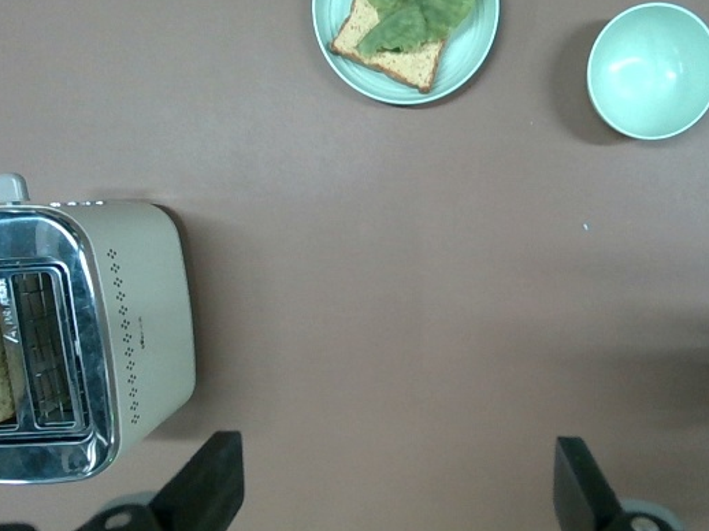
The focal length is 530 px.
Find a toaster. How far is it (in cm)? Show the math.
Position in the image: (92, 334)
Edges: (93, 201), (93, 475)
Span in the image = 475 - 201 = 274 px
Physical span ~ 25.9 cm
Depth = focal length * physical span / span in the image = 530 * 25.9 / 274 = 50.1 cm
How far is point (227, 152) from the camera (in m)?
0.61
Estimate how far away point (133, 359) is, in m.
0.51
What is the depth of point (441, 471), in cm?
65.7
